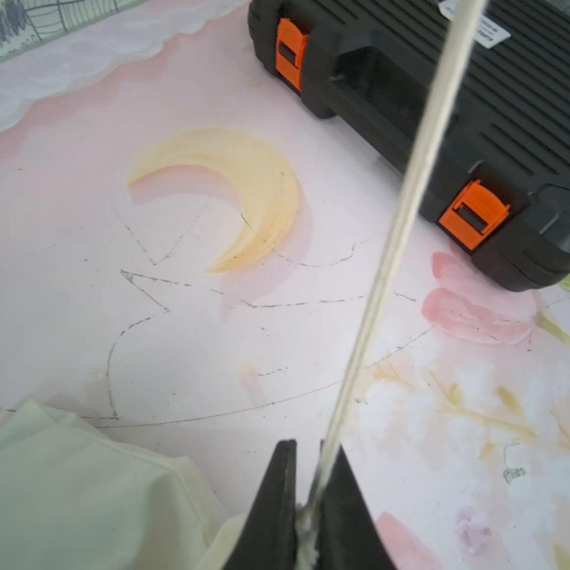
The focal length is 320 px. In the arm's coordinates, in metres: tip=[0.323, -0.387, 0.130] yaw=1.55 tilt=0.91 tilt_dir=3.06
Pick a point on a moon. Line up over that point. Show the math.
Moon: at (223, 151)
Going straight down, the gripper lands at: (293, 447)
Gap right in the picture ≈ -0.072 m
Gap up in the picture ≈ 0.241 m
Picture right, in the arm's axes = (cos(yaw), sin(yaw)) = (cos(1.55), sin(1.55)) = (0.021, 1.000)
Picture up, in the arm's axes = (-sin(yaw), cos(yaw)) = (-1.000, 0.021)
Move = gap right · picture right + gap up · picture up = -0.072 · (0.021, 1.000) + 0.241 · (-1.000, 0.021) = (-0.243, -0.067) m
Target = tip + move = (0.323, -0.387) + (-0.243, -0.067) = (0.080, -0.454) m
Length of the move = √((-0.243)² + (-0.067)²) = 0.252 m
Lined up to begin with (within 0.02 m)? 0.252 ≥ 0.02, so no
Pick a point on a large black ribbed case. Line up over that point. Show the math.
Large black ribbed case: at (568, 115)
Going straight down, the gripper lands at: (293, 447)
Gap right in the picture ≈ 0.225 m
Gap up in the picture ≈ 0.235 m
Picture right, in the arm's axes = (cos(yaw), sin(yaw)) = (cos(1.55), sin(1.55)) = (0.021, 1.000)
Picture up, in the arm's axes = (-sin(yaw), cos(yaw)) = (-1.000, 0.021)
Move = gap right · picture right + gap up · picture up = 0.225 · (0.021, 1.000) + 0.235 · (-1.000, 0.021) = (-0.230, 0.230) m
Target = tip + move = (0.323, -0.387) + (-0.230, 0.230) = (0.093, -0.157) m
Length of the move = √((-0.230)² + 0.230²) = 0.325 m
Lined up to begin with (within 0.02 m)? 0.325 ≥ 0.02, so no
